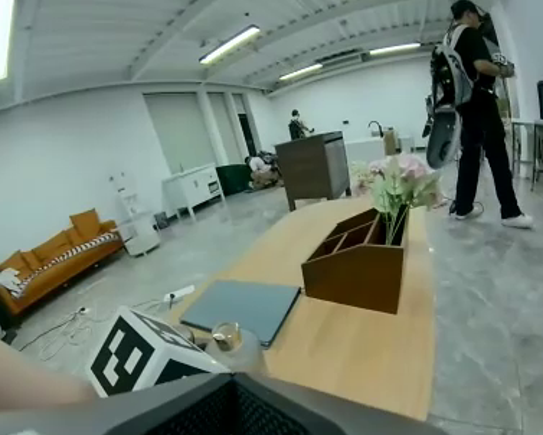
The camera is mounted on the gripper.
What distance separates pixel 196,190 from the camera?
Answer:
3.83 m.
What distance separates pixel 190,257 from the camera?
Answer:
1.92 m.
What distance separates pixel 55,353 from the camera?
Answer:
0.83 m.
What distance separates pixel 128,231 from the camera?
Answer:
2.43 m.
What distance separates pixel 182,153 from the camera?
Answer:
4.07 m.
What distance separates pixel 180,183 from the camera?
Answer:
3.54 m.
